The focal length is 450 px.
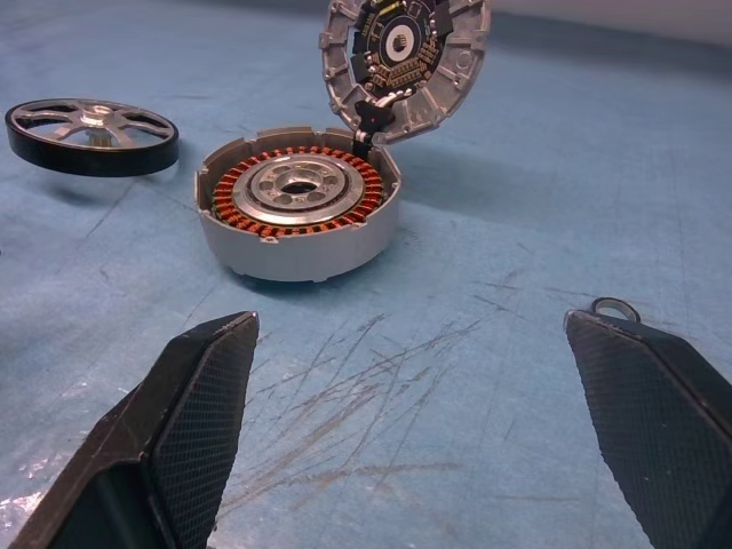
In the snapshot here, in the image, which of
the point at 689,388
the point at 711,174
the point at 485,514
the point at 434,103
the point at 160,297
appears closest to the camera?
the point at 689,388

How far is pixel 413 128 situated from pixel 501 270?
0.083 meters

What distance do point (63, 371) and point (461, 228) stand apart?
0.190m

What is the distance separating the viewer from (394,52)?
235 millimetres

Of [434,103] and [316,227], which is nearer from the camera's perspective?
[316,227]

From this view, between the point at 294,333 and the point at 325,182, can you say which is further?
the point at 325,182

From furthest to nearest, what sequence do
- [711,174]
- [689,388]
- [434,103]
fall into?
1. [711,174]
2. [434,103]
3. [689,388]

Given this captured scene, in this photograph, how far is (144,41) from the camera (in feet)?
1.484

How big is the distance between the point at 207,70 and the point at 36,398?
0.327 metres

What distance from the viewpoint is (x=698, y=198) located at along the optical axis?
26.5 centimetres

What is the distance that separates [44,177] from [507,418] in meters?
0.288

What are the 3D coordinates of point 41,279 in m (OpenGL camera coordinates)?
(-0.148, -0.002, -0.209)

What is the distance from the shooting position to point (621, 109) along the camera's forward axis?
0.351 m

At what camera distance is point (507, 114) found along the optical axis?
0.338 metres

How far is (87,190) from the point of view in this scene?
26.1 cm

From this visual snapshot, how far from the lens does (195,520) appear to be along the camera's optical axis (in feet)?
0.232

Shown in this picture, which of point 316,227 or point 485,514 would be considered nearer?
point 485,514

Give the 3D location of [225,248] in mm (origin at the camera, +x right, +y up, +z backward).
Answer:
(-59, 11, -197)

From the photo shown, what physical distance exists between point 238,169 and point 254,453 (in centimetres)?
14.0

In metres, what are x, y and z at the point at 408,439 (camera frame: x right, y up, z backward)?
(0.017, -0.057, -0.156)

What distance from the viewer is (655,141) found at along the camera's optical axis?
0.315 meters

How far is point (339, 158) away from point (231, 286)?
88mm

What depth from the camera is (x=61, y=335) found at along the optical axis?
186 millimetres
